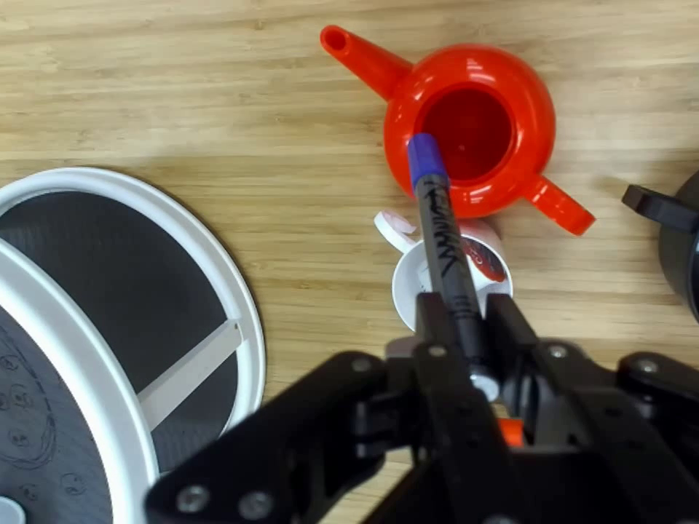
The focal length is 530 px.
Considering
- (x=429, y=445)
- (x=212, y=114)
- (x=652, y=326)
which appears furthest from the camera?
(x=212, y=114)

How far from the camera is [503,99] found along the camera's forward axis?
11.19 inches

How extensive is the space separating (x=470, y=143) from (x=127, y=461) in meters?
0.267

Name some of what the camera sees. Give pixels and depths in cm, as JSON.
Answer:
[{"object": "kettle", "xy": [528, 139], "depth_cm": 28.4}, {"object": "marker", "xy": [444, 233], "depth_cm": 19.1}]

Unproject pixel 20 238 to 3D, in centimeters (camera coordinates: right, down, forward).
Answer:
(-29.0, -2.1, 48.6)

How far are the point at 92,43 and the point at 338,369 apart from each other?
0.421 m

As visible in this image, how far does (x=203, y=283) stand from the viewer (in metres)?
0.446

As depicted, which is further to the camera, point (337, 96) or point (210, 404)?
point (210, 404)

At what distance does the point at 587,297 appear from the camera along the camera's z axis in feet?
1.267

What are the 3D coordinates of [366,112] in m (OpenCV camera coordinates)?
(0.013, -0.109, 0.389)

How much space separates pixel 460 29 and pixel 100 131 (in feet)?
0.984

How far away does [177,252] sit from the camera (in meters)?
0.443

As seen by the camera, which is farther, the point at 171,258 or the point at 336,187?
the point at 171,258

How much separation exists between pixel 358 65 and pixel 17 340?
0.772ft

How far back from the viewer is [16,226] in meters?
0.482

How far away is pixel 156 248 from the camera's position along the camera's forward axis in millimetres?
449

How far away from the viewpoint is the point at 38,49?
446 mm

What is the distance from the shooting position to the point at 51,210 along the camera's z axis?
46.6 centimetres
